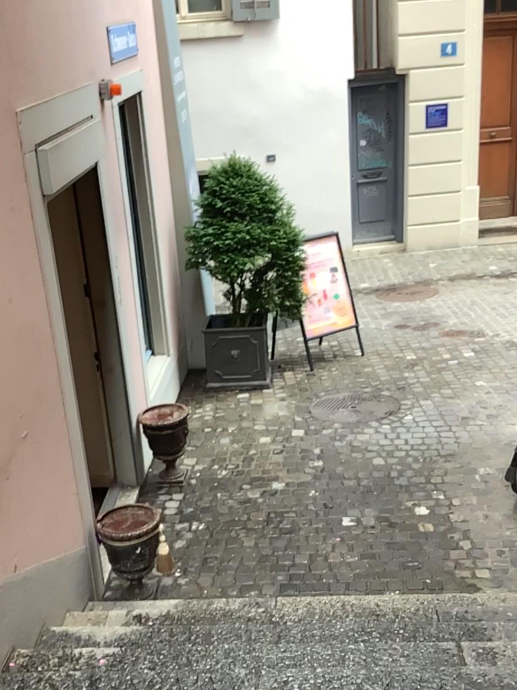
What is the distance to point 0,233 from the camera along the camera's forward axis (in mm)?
3803

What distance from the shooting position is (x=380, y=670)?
3.17 meters

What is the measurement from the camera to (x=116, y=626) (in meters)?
4.02

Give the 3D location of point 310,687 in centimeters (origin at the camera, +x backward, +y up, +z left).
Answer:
(-305, -113, -17)

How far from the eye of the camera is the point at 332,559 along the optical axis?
493 centimetres

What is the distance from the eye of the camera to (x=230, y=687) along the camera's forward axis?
10.2 ft

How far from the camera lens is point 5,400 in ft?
12.3

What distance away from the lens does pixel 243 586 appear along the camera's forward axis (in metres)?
4.65

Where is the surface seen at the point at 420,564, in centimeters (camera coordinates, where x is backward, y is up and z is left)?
(-480, -113, -83)

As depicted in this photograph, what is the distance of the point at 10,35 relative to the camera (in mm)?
4133

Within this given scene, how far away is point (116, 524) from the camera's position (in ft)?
16.0
